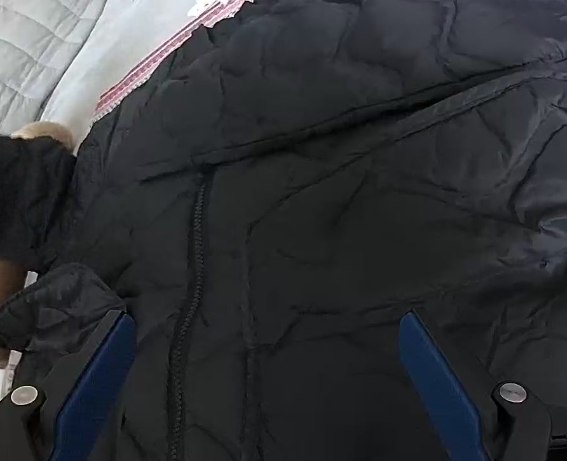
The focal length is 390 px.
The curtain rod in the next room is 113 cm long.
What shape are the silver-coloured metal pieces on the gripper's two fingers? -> Round, like small discs
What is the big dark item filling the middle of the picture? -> A black quilted jacket
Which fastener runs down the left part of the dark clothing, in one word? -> Zipper
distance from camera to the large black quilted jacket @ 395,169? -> It's about 0.178 meters away.
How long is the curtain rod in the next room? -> The curtain rod in the next room is 113 cm long.
